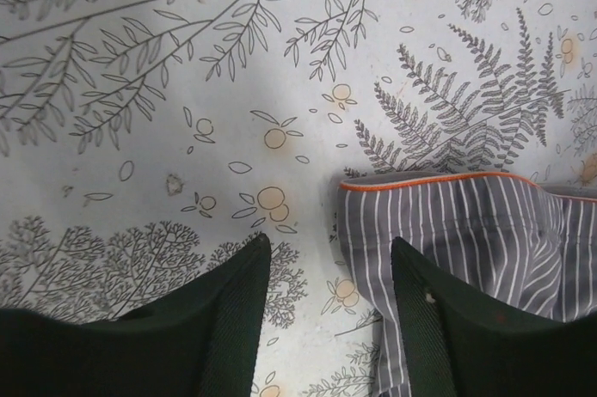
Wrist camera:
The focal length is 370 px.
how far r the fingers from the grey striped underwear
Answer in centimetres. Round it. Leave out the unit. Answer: 14
